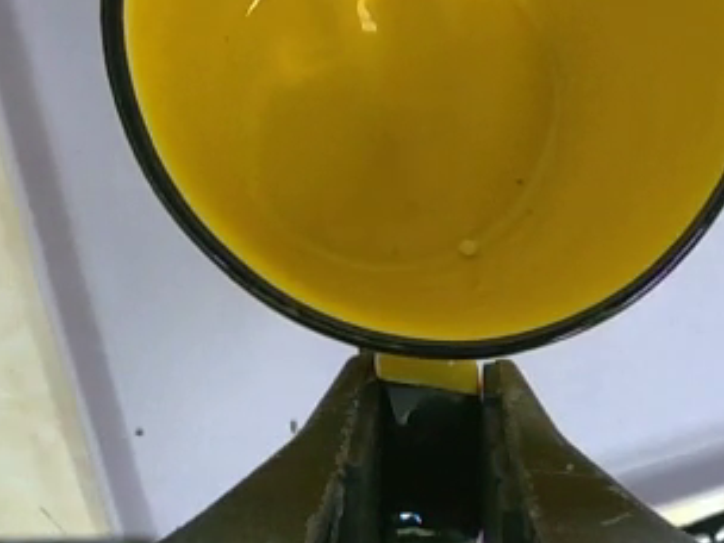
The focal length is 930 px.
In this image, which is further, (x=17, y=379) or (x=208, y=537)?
(x=17, y=379)

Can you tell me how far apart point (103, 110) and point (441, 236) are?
3.72 inches

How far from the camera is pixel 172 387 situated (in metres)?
0.234

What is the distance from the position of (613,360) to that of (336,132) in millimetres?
127

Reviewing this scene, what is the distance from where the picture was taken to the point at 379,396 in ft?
0.418

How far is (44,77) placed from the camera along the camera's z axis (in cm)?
21.1

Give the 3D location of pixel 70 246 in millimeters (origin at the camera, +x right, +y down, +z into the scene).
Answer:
(-67, -6, 221)

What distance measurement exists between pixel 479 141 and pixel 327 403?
2.50 inches

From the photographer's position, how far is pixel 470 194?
16.3 cm

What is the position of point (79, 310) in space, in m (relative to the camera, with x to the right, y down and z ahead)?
(-0.066, 0.009, 0.225)

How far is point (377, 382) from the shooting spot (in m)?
0.132

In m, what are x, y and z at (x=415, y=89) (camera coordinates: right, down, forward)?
(0.010, -0.033, 0.169)

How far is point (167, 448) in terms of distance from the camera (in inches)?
9.37

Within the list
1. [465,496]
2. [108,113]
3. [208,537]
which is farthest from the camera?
[108,113]

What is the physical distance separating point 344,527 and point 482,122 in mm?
98

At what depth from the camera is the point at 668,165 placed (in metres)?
0.128

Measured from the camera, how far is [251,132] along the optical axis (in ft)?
0.539

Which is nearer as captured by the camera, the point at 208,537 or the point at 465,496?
the point at 208,537

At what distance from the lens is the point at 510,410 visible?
117 millimetres

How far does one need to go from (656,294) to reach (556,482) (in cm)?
17.4

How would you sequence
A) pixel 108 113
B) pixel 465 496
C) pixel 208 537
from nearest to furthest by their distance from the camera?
pixel 208 537 < pixel 465 496 < pixel 108 113
